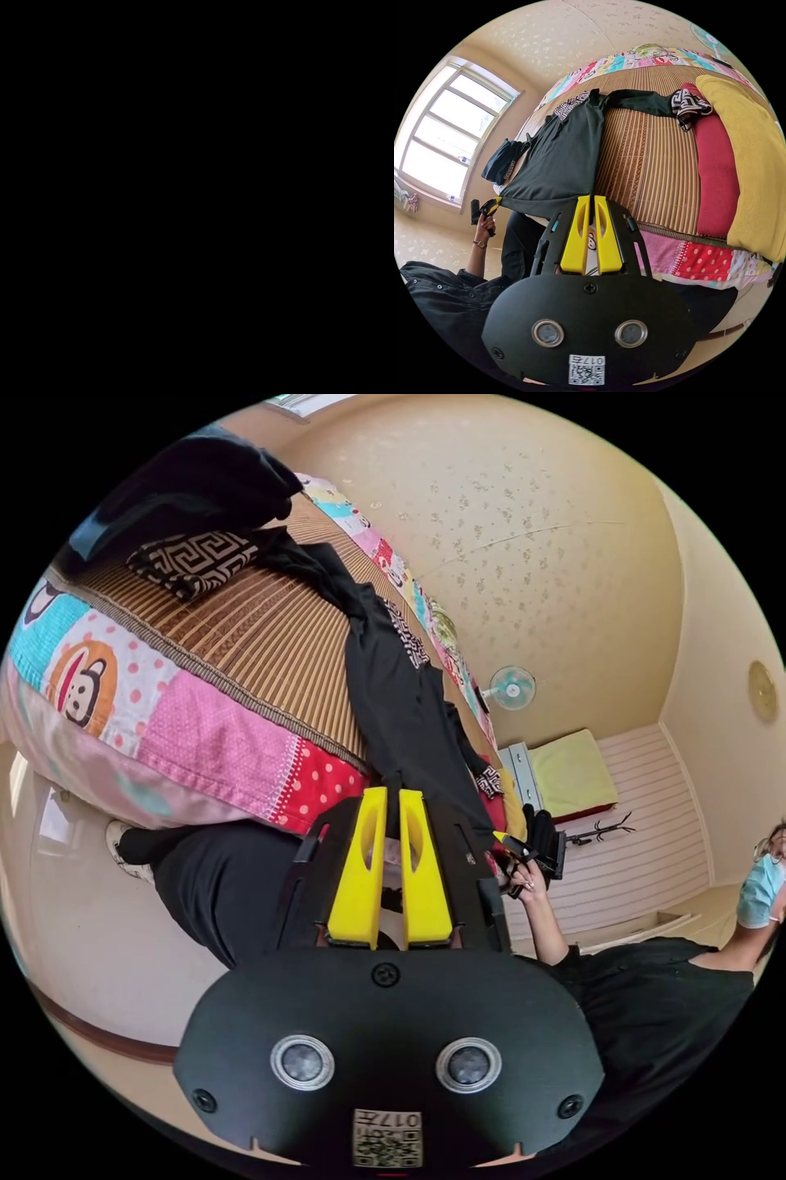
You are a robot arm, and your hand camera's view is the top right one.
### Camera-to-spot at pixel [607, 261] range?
It's 0.062 m away.

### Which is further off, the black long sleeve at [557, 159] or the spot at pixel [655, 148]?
It would be the black long sleeve at [557, 159].

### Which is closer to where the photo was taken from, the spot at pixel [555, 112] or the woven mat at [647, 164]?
The woven mat at [647, 164] is closest.

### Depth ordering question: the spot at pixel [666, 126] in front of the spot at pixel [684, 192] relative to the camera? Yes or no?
no

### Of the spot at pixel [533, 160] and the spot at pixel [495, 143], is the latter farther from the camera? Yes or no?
yes

